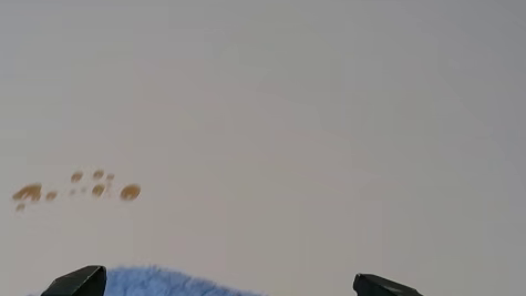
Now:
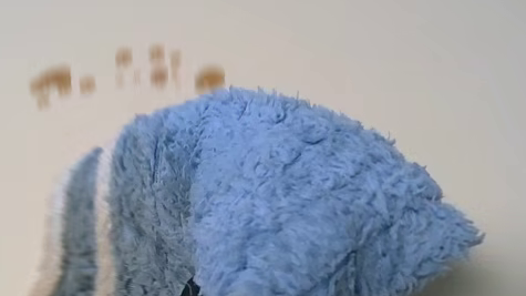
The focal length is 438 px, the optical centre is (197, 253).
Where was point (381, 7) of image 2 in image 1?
[239, 145]
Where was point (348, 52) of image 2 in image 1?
[215, 175]
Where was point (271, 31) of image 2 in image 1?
[171, 161]
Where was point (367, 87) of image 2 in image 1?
[223, 197]
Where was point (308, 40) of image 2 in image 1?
[192, 167]
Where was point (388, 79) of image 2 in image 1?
[236, 192]
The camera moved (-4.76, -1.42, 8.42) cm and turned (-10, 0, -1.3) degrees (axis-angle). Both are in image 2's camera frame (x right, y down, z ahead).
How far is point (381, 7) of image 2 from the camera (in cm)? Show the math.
Match in image 1: (239, 145)
Lens distortion: small
With the camera's turn undone = (239, 145) rotated by (10, 0, 1.3) degrees = (245, 60)
Parallax in x = 245 - 381 = -136 px
Pixels from centre = 245 - 197 = 48 px
Depth = (focal length · move right - pixels from centre · move ahead) / parallax = (438 · (-4.76) - 48 · 8.42) / (-136) = (-2084.88 - 404.16) / (-136) = -2489.04 / (-136) = 18.3 cm
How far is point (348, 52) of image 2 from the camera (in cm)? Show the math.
Match in image 1: (215, 175)
Lens distortion: small
With the camera's turn undone = (215, 175) rotated by (10, 0, 1.3) degrees = (219, 93)
Parallax in x = 219 - 348 = -129 px
Pixels from centre = 219 - 197 = 22 px
Depth = (focal length · move right - pixels from centre · move ahead) / parallax = (438 · (-4.76) - 22 · 8.42) / (-129) = (-2084.88 - 185.24) / (-129) = -2270.12 / (-129) = 17.6 cm
